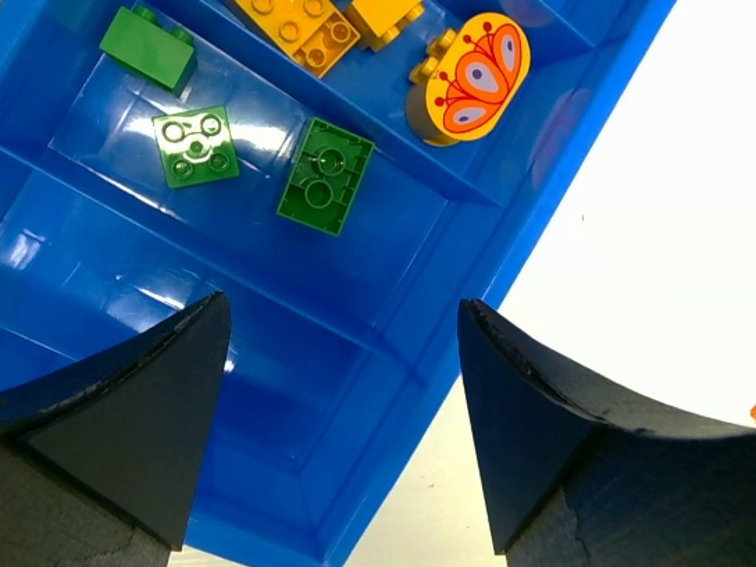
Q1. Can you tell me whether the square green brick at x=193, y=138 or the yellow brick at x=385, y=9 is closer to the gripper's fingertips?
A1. square green brick

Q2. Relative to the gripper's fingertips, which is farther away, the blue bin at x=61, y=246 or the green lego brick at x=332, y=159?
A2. blue bin

